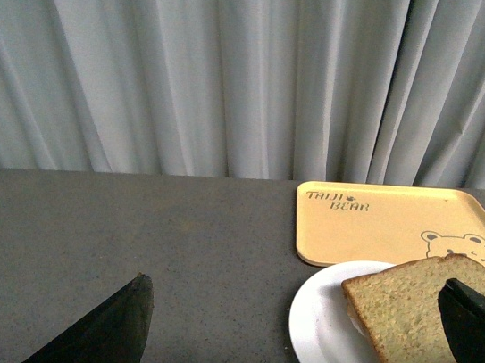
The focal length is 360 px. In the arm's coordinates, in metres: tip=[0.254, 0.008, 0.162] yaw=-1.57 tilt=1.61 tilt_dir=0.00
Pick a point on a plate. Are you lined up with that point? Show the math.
Plate: at (320, 327)
Where the gripper would land if lowered vertically: below the picture
Offset right in the picture: about 0.060 m
Offset up in the picture: about 0.193 m
Picture right, in the arm's axes = (cos(yaw), sin(yaw)) = (cos(-1.57), sin(-1.57)) = (0.001, -1.000)
Picture up, in the arm's axes = (-sin(yaw), cos(yaw)) = (1.000, 0.001)
Move = offset right * picture right + offset up * picture up = 0.060 * (0.001, -1.000) + 0.193 * (1.000, 0.001) = (0.193, -0.060) m
Goal = tip + move = (0.254, 0.008) + (0.193, -0.060) = (0.447, -0.052) m
Distance to move = sqrt(0.193^2 + (-0.060)^2) = 0.202 m
Lined up (within 0.02 m)? 0.202 >= 0.02, so no
